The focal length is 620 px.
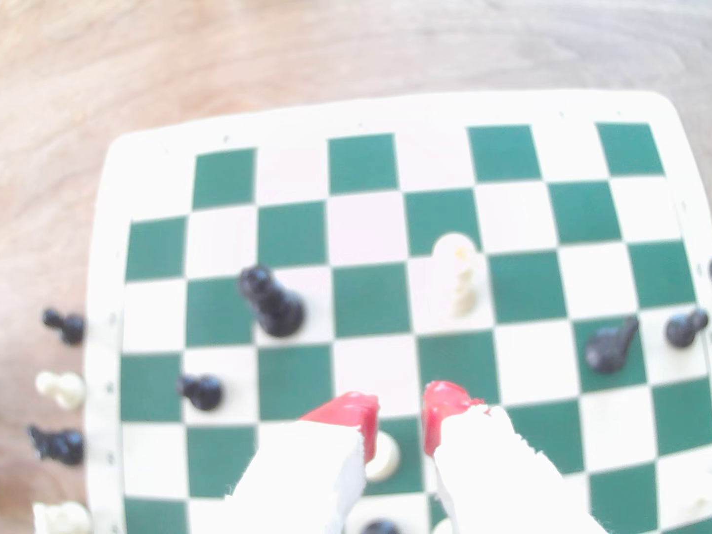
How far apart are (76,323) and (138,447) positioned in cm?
7.5

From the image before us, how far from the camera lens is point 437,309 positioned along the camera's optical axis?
28.3 centimetres

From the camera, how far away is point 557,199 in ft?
0.973

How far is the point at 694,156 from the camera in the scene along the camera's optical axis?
298 millimetres

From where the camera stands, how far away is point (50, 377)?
10.38 inches

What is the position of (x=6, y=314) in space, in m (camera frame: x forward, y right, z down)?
(0.307, -0.210, 0.027)

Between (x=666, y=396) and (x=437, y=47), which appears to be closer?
(x=666, y=396)

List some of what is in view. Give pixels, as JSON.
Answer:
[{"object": "cream pawn", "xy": [382, 455]}]

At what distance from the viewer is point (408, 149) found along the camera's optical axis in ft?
1.035

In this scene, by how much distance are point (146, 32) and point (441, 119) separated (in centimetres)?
21.7

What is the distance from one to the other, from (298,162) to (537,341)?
15.2 centimetres

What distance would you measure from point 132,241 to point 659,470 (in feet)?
0.970

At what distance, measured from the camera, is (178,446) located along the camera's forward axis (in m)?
0.271

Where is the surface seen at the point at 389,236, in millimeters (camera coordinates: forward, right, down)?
(298, 16, -15)

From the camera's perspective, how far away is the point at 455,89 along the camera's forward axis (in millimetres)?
327

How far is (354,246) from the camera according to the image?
0.979 ft

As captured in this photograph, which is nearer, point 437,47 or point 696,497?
point 696,497
